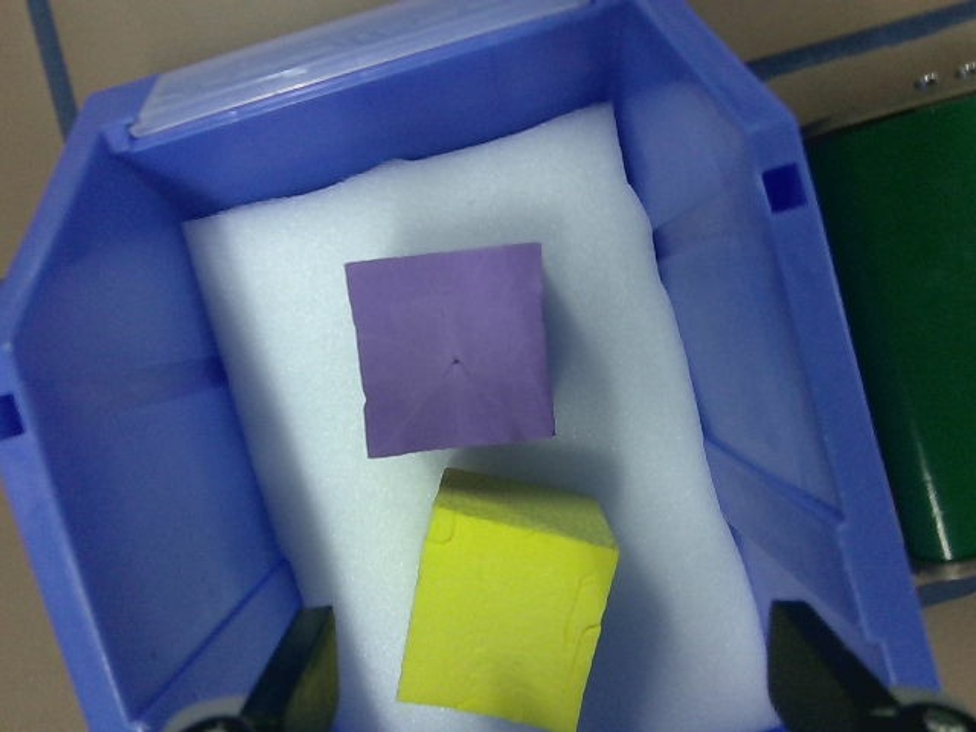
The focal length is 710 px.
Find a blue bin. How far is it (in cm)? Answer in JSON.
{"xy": [92, 459], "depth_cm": 18.6}
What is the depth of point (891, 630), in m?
0.165
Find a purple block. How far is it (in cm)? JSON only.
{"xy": [447, 346], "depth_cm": 20.8}
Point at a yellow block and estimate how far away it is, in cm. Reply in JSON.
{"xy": [513, 612], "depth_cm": 21.3}
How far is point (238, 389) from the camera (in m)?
0.273
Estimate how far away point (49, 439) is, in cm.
17.2
